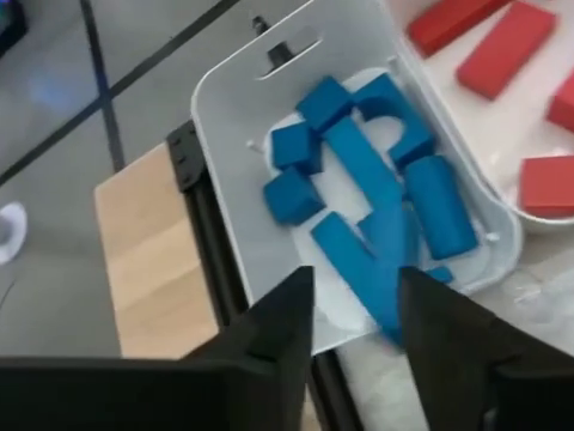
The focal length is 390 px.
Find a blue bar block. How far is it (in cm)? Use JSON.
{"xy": [429, 175], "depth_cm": 24.0}
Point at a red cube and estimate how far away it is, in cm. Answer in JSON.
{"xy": [554, 196], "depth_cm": 20.8}
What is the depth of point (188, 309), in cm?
33.0
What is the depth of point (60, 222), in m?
1.76
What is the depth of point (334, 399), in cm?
25.0
